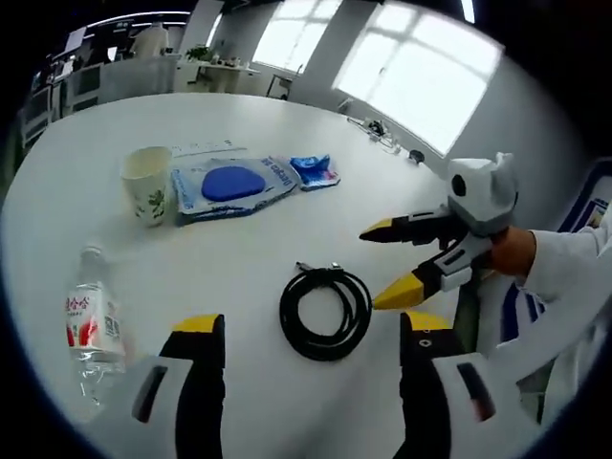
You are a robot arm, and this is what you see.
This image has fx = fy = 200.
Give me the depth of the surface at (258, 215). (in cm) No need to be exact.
29 centimeters
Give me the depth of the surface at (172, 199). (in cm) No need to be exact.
24 centimeters
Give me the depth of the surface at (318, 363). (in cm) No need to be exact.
17 centimeters
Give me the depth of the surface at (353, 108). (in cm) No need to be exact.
220 centimeters
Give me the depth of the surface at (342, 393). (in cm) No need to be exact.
15 centimeters
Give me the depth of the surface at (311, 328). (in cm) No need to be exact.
20 centimeters
